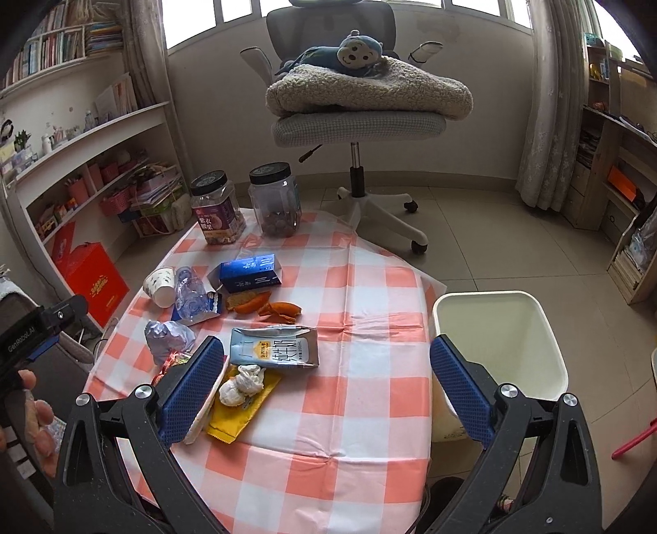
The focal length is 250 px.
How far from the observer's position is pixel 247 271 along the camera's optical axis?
43.1 centimetres

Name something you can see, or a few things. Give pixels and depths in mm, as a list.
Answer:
- orange peels (283, 308): 401 mm
- bench (370, 418): 270 mm
- pale blue milk carton (274, 347): 324 mm
- white tissue wad (242, 383): 282 mm
- waste bin (499, 341): 440 mm
- yellow packet (244, 408): 284 mm

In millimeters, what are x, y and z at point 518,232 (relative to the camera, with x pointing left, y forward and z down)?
(-900, 942, -171)

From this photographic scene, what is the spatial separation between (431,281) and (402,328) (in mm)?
177

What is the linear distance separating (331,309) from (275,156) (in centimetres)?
119.3

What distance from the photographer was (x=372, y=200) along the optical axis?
3.122 feet

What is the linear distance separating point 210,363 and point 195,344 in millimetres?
346

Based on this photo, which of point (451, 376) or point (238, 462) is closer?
point (451, 376)

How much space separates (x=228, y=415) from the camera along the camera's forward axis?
0.907ft

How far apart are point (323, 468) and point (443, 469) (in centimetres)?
34.9

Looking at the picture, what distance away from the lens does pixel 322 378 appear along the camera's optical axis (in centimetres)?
32.2

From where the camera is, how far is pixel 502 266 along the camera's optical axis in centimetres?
79.9

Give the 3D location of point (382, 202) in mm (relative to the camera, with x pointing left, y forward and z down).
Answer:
(-226, 1017, -276)

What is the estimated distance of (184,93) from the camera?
1028 millimetres

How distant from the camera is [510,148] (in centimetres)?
108.3

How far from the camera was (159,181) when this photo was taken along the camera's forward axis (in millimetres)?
1121

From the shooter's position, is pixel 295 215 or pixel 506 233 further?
pixel 506 233

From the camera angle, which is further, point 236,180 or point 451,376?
point 236,180
